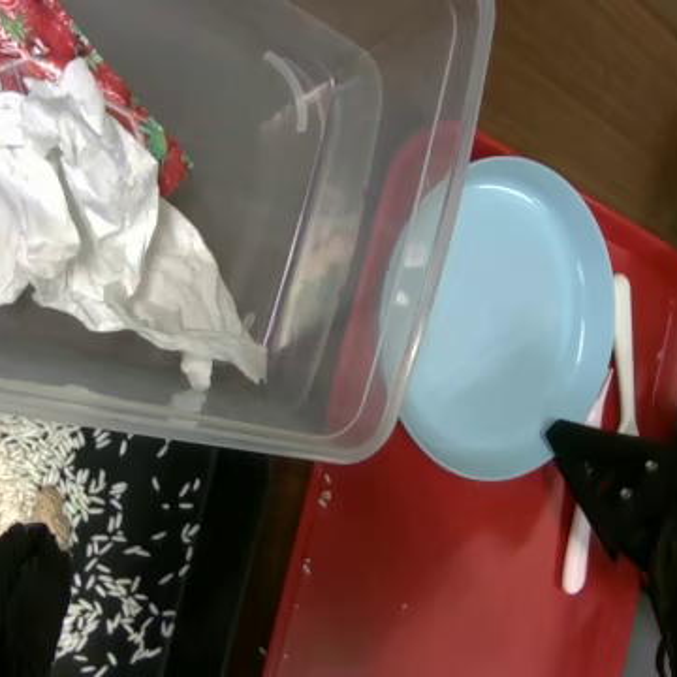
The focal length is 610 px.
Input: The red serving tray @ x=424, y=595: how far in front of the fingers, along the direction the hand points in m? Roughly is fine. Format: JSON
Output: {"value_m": 0.18}
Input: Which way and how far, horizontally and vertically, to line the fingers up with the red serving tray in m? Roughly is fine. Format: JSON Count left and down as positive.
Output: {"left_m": -0.04, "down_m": 0.22}
